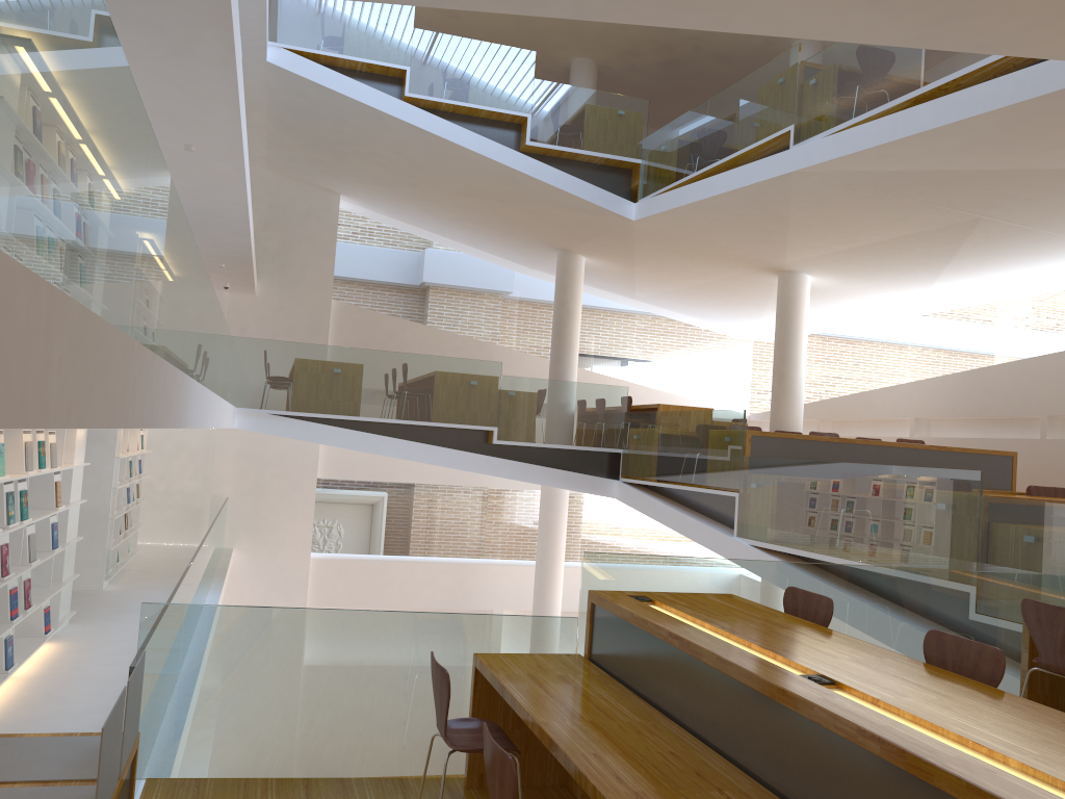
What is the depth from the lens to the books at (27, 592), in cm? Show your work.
Edges: (27, 578), (27, 609)
Physical span across the view ≈ 22.5 cm
Apparent span = 609 − 578 = 31 px
Focal length ≈ 920 px
Distance from the camera = focal length × physical span / apparent span = 920 × 22.5 / 31 = 667.7 cm
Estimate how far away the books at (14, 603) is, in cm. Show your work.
Edges: (13, 586), (14, 620)
Physical span across the view ≈ 22.8 cm
Apparent span = √((14 − 13)² + (620 − 586)²) = 34 px
Distance from the camera = focal length × physical span / apparent span = 920 × 22.8 / 34 = 616.9 cm
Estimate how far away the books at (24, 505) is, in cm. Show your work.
Edges: (23, 490), (24, 520)
Physical span across the view ≈ 20.7 cm
Apparent span = √((24 − 23)² + (520 − 490)²) = 30 px
Distance from the camera = focal length × physical span / apparent span = 920 × 20.7 / 30 = 634.8 cm
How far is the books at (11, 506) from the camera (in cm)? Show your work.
Edges: (9, 490), (11, 525)
Physical span across the view ≈ 22.2 cm
Apparent span = √((11 − 9)² + (525 − 490)²) = 35 px
Distance from the camera = focal length × physical span / apparent span = 920 × 22.2 / 35 = 583.5 cm
